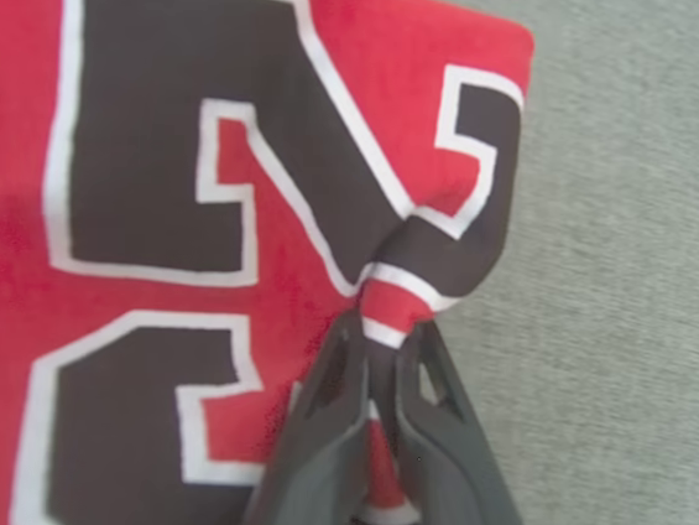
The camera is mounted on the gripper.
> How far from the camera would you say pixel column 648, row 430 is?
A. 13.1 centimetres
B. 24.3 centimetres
A
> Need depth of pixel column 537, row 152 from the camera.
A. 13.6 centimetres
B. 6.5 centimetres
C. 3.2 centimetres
A
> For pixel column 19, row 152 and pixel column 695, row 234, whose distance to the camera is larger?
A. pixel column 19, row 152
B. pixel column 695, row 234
B
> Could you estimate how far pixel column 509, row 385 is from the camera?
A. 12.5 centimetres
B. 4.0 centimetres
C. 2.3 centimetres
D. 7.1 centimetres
A
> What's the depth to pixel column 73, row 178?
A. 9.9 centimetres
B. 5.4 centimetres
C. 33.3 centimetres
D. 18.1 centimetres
A
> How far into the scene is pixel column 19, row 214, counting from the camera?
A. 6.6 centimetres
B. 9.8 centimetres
B
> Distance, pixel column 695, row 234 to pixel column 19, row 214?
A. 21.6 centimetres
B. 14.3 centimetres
B
